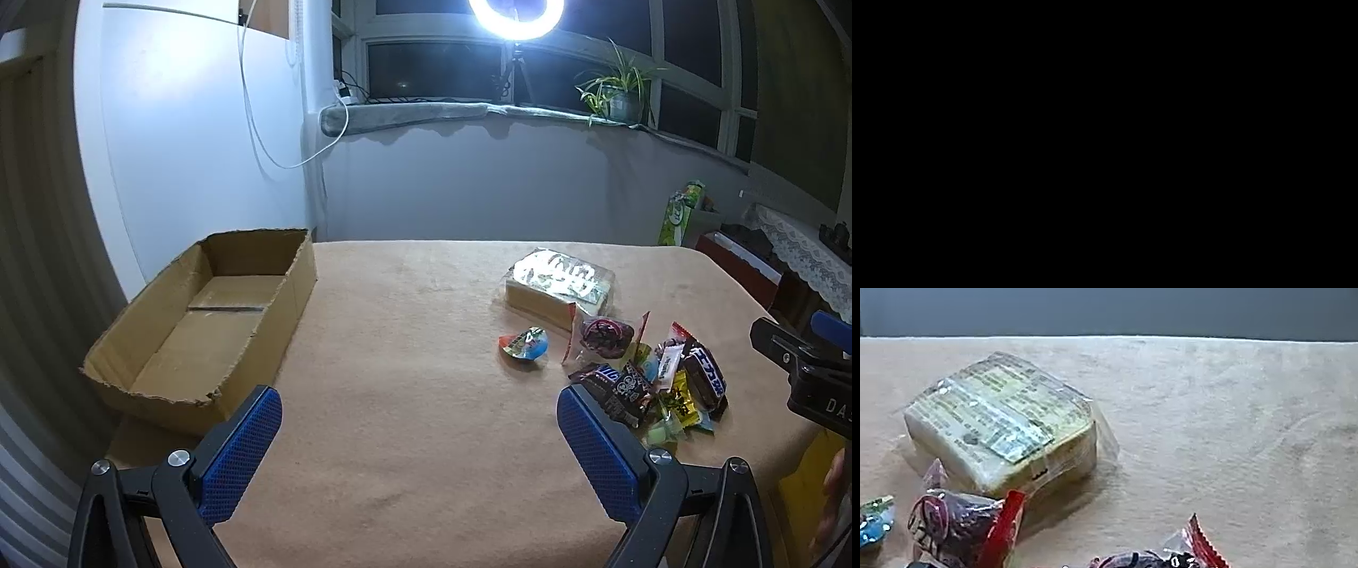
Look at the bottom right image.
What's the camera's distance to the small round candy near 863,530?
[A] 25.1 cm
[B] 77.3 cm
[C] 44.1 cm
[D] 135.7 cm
A
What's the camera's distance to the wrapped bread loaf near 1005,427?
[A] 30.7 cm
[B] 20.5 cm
A
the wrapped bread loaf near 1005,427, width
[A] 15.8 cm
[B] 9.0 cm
B
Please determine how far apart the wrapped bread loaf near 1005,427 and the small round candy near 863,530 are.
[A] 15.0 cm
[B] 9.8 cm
B
